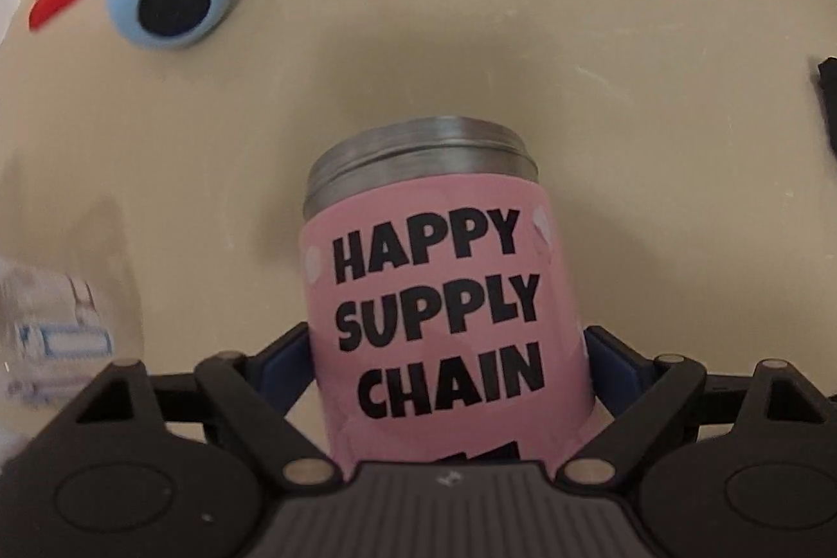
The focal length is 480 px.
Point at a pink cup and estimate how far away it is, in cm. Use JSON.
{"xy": [448, 344], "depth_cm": 9.7}
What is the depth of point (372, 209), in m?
0.11
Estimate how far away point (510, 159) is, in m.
0.12
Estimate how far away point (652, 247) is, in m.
0.18
